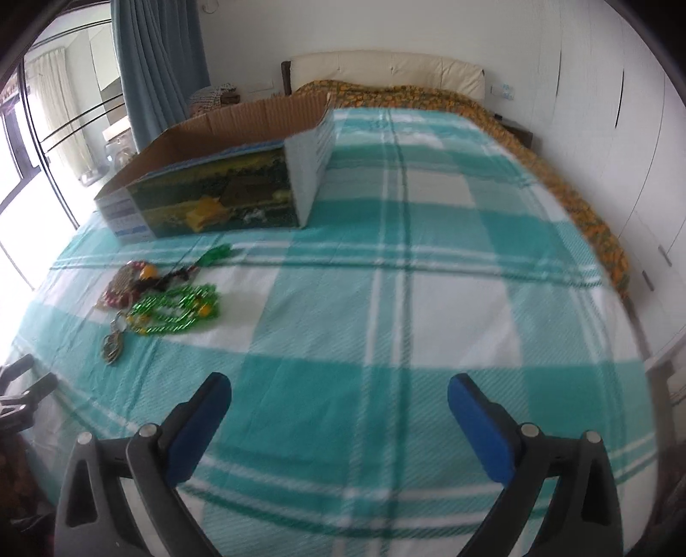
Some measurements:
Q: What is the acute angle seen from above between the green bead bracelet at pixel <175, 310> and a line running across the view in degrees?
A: 6°
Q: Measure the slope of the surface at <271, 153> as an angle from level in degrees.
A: 90°
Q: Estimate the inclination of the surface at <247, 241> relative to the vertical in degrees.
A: 90°
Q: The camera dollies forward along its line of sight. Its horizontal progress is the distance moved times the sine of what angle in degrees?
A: 42°
